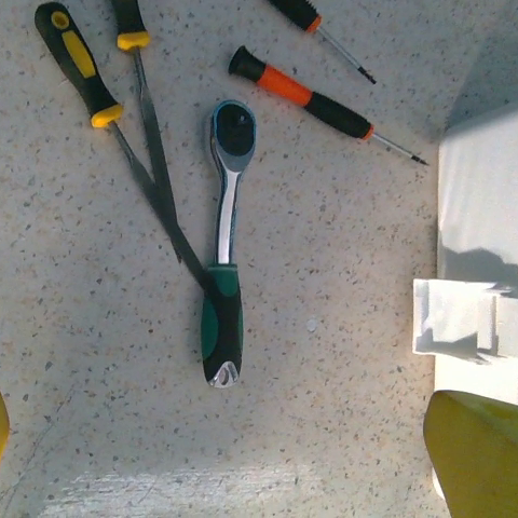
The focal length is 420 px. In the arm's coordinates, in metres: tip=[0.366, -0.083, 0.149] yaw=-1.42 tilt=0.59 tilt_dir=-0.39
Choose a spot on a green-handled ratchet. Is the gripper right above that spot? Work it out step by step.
Green-handled ratchet: pixel (225, 254)
Where the gripper would land: (132, 329)
Gap right in the image ≈ 0.049 m
Gap up in the image ≈ 0.041 m
Image right, in the arm's axes = (cos(yaw), sin(yaw)) = (cos(-1.42), sin(-1.42)) = (0.150, -0.989)
Image up, in the arm's axes = (-sin(yaw), cos(yaw)) = (0.989, 0.150)
Move = gap right * image right + gap up * image up = 0.049 * (0.150, -0.989) + 0.041 * (0.989, 0.150) = (0.048, -0.042) m
New position = tip + move = (0.366, -0.083) + (0.048, -0.042) = (0.414, -0.125) m
Distance to move = sqrt(0.048^2 + (-0.042)^2) = 0.064 m
Lined up (within 0.02 m)? 0.064 >= 0.02, so no
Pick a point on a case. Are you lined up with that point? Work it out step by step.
Case: pixel (489, 248)
Where the gripper would land: (132, 329)
Gap right in the image ≈ 0.197 m
Gap up in the image ≈ 0.044 m
Image right, in the arm's axes = (cos(yaw), sin(yaw)) = (cos(-1.42), sin(-1.42)) = (0.150, -0.989)
Image up, in the arm's axes = (-sin(yaw), cos(yaw)) = (0.989, 0.150)
Move = gap right * image right + gap up * image up = 0.197 * (0.150, -0.989) + 0.044 * (0.989, 0.150) = (0.073, -0.188) m
New position = tip + move = (0.366, -0.083) + (0.073, -0.188) = (0.439, -0.271) m
Distance to move = sqrt(0.073^2 + (-0.188)^2) = 0.202 m
Lined up (within 0.02 m)? 0.202 >= 0.02, so no
